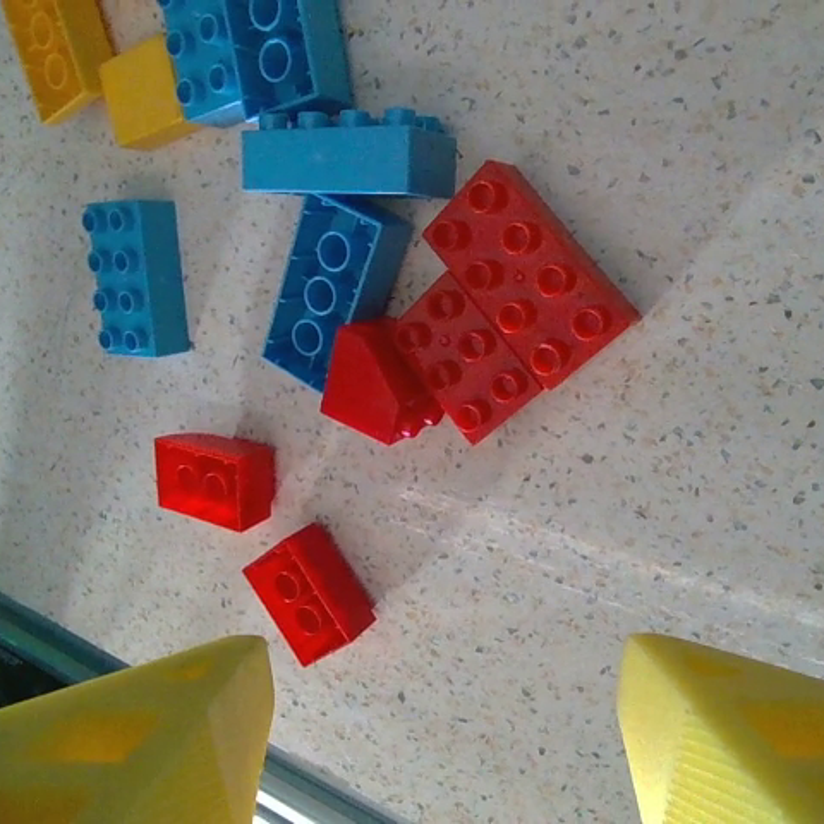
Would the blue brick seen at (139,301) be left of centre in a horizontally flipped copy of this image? No.
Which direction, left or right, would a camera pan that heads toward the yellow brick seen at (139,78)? Left.
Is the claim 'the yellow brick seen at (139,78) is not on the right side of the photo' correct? Yes.
